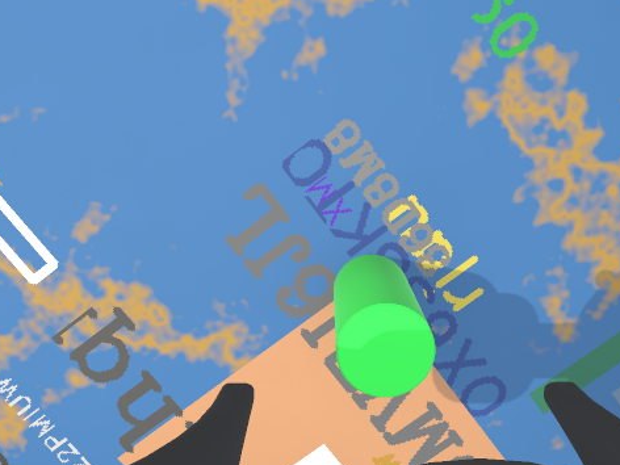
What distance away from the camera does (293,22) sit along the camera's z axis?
0.223 m

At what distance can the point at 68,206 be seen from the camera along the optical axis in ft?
0.773

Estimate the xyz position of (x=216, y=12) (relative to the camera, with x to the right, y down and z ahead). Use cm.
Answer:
(-3.0, -7.0, 22.4)

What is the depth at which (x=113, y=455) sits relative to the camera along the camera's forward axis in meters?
0.251

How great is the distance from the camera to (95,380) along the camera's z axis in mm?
246

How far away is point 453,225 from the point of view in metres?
0.234

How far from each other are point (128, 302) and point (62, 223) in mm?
34

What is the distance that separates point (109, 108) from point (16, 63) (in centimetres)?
3.2

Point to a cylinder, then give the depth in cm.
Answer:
(380, 329), 17.6 cm

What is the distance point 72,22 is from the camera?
22.5 centimetres

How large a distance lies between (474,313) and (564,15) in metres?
0.102

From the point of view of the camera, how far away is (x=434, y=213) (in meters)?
0.233

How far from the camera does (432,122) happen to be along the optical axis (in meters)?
0.228

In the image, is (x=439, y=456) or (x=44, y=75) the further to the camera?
(x=439, y=456)

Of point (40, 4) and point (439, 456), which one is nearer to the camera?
point (40, 4)

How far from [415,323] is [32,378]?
0.481ft

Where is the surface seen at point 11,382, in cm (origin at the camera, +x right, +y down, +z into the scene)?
(-10.5, 5.3, 24.7)
